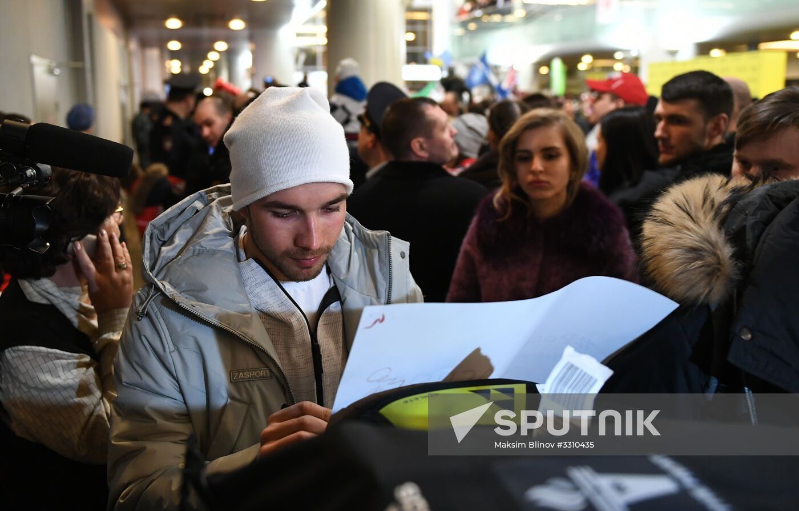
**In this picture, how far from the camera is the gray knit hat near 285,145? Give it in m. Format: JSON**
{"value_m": 1.58}

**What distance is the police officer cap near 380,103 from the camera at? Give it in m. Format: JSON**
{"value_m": 3.59}

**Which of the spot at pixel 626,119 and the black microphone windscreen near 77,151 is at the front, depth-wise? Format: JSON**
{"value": "black microphone windscreen near 77,151"}

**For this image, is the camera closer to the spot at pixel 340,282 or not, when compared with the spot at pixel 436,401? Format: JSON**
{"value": false}

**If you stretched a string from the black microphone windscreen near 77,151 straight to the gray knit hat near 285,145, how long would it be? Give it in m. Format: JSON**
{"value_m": 0.32}

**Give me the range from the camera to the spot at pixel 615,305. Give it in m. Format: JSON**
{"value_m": 1.31}

